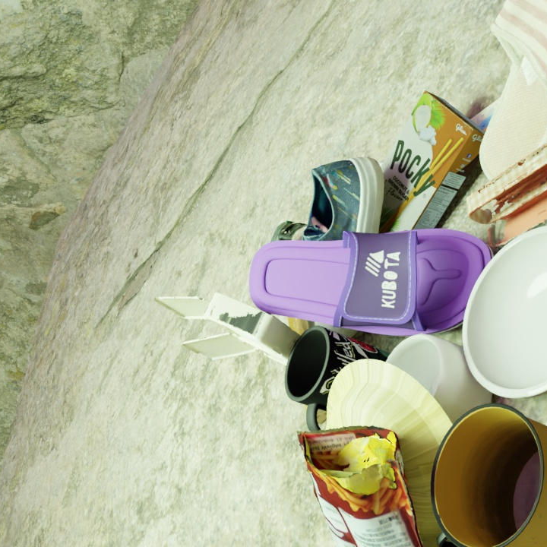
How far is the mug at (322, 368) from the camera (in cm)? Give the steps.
Edges: (382, 351), (308, 430)
Physical span across the line of sight ≈ 11.4 cm
Apparent span = √((382 - 308)² + (430 - 351)²) = 108 px
Focal length ≈ 700 px
Depth = focal length · physical span / apparent span = 700 · 11.4 / 108 = 73.9 cm
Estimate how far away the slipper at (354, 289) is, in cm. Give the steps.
Edges: (249, 271), (490, 260)
Physical span across the line of sight ≈ 24.0 cm
Apparent span = √((490 - 249)² + (271 - 260)²) = 241 px
Depth = focal length · physical span / apparent span = 700 · 24.0 / 241 = 69.7 cm
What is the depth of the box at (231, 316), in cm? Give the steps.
Edges: (156, 300), (290, 352)
Physical span across the line of sight ≈ 16.9 cm
Apparent span = √((290 - 156)² + (352 - 300)²) = 144 px
Depth = focal length · physical span / apparent span = 700 · 16.9 / 144 = 82.2 cm
